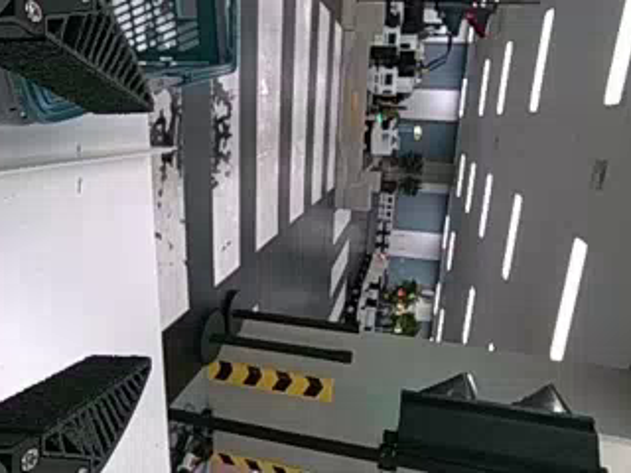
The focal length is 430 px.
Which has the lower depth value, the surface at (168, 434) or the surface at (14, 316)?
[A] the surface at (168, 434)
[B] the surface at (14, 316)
[B] the surface at (14, 316)
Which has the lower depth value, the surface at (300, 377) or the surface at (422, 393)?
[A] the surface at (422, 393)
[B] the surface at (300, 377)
[A] the surface at (422, 393)
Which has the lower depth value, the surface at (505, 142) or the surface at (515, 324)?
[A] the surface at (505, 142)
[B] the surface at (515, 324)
[B] the surface at (515, 324)
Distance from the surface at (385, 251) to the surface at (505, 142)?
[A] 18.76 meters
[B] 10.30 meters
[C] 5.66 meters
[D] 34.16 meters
[C] 5.66 meters
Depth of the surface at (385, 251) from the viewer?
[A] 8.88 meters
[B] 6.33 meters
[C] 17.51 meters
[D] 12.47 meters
[D] 12.47 meters
